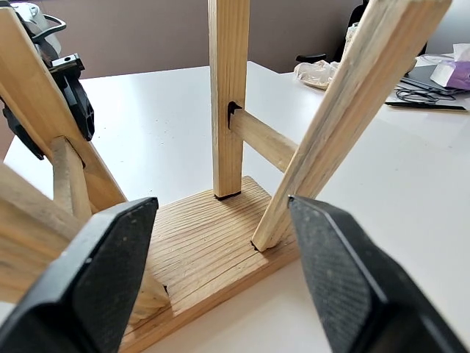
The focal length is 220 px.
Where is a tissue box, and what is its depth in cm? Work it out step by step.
Location: (451, 73)
Endpoints: (450, 87), (451, 61)
Size in pixels = √((451 - 450)² + (87 - 61)²) = 26 px
Actual size ≈ 7.3 cm
Distance from the camera = focal length · actual size / size in pixels = 220 · 7.3 / 26 = 61.8 cm
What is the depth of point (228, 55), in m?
0.20
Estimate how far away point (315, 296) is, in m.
0.08
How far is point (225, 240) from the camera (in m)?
0.24
